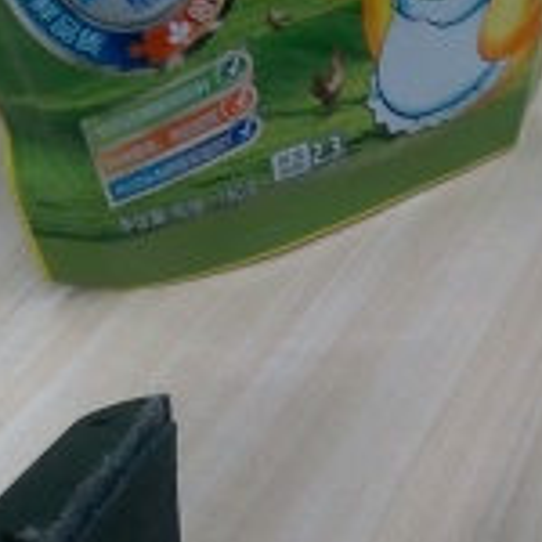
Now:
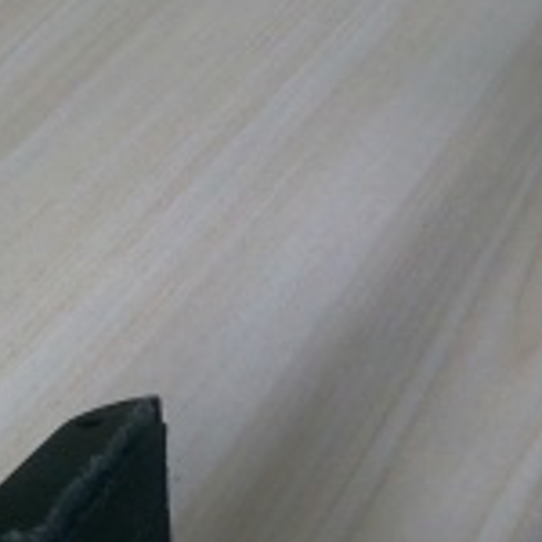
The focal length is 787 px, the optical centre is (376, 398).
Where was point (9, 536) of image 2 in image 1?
on the gripper
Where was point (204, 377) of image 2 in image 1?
out of view
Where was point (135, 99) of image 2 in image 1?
[160, 332]
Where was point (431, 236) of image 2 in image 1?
[452, 473]
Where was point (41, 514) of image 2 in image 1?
on the gripper
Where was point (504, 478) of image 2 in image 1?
out of view
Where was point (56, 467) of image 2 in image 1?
on the gripper
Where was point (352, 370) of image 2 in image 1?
out of view
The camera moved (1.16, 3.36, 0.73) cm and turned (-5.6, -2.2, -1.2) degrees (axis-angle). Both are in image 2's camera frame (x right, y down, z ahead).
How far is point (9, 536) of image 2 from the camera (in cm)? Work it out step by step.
Same point in image 1: it moves with the camera, so can't triangulate
Estimated depth: about 6.6 cm
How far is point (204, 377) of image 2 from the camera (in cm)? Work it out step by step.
Same point in image 1: out of view, so can't triangulate
Estimated depth: about 15.0 cm
